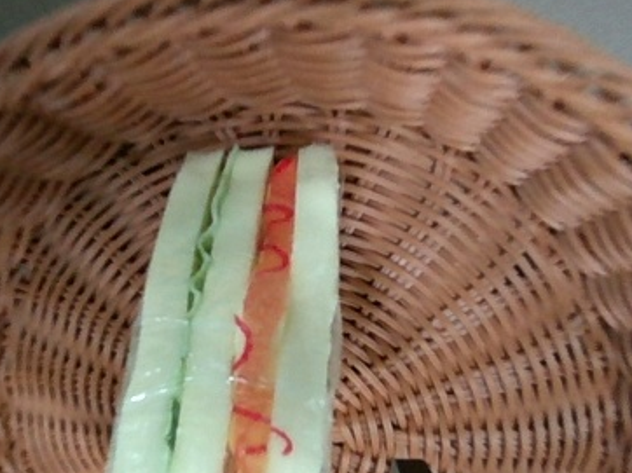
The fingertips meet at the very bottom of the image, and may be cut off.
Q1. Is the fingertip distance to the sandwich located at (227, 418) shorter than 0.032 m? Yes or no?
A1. Yes

